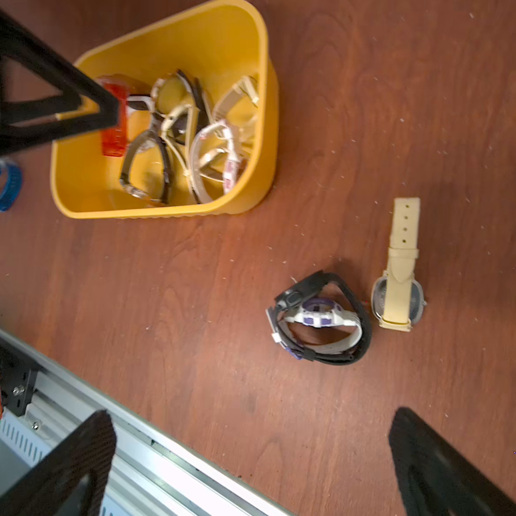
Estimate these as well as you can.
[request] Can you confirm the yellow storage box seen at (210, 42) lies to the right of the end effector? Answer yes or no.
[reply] no
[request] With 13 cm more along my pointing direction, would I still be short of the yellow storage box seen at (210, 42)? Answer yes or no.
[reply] yes
